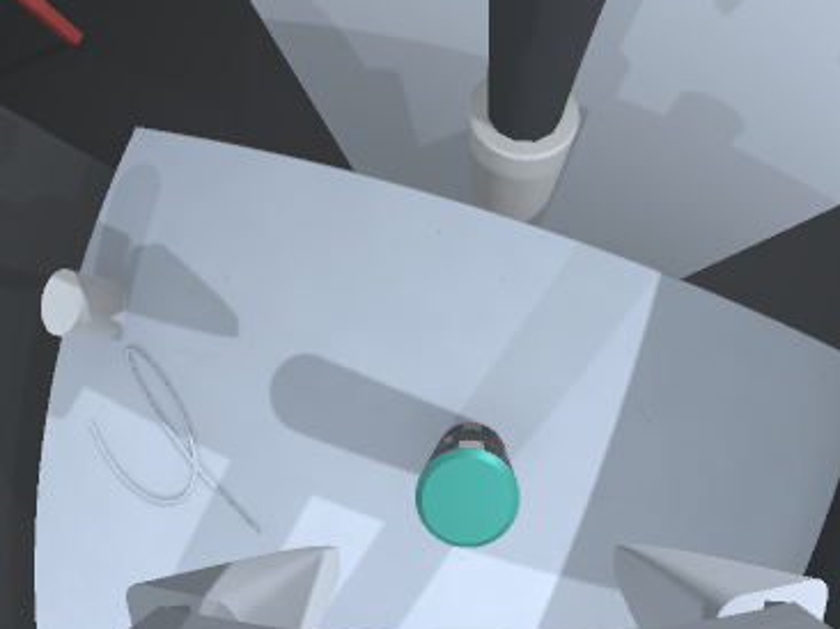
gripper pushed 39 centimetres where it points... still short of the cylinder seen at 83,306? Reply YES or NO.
NO
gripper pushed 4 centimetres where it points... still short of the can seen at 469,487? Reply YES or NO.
YES
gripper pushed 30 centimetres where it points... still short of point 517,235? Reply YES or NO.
NO
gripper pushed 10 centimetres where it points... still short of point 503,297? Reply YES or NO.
YES
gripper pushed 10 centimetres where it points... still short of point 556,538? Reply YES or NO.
YES
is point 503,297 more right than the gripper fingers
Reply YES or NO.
YES
